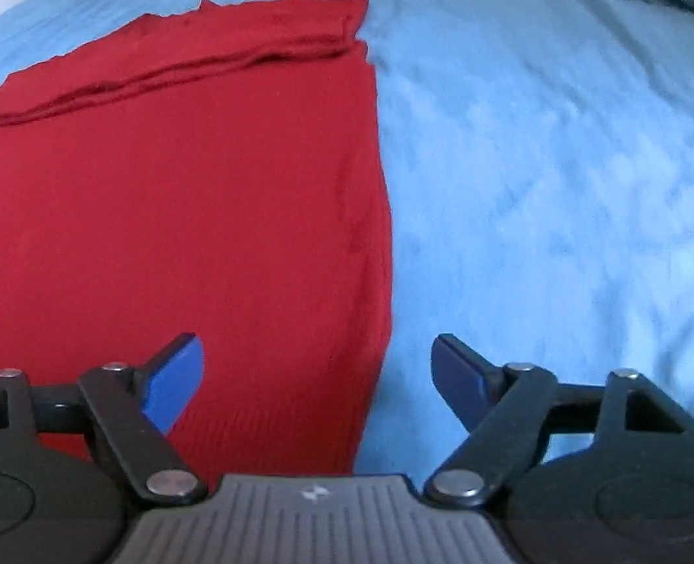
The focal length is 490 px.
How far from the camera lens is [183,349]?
0.377ft

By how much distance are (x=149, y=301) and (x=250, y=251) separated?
0.169ft

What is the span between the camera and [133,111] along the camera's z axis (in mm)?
334

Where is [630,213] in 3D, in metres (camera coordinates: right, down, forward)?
(0.142, -0.031, 0.212)

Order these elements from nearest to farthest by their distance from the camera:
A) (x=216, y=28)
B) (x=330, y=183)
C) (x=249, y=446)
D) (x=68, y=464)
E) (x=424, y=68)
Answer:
(x=68, y=464)
(x=249, y=446)
(x=330, y=183)
(x=424, y=68)
(x=216, y=28)

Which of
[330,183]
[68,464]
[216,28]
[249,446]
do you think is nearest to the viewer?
[68,464]

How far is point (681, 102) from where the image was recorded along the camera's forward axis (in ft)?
0.903

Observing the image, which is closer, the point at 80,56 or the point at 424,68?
the point at 424,68

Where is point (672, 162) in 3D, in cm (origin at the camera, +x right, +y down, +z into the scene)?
(19.4, -6.5, 23.5)

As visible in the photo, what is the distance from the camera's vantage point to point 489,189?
23.4cm

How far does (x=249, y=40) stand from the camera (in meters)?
0.385

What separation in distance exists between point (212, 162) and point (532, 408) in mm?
237

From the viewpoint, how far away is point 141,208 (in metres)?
0.248

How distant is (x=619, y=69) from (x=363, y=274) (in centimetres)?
28.1

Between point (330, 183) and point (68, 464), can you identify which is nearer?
point (68, 464)

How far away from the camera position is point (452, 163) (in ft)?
0.824

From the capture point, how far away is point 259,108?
0.306 m

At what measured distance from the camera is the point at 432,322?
187 millimetres

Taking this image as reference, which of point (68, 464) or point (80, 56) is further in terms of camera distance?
point (80, 56)

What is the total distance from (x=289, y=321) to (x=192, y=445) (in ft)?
0.204

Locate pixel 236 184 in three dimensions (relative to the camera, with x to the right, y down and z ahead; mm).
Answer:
(-59, -52, 252)
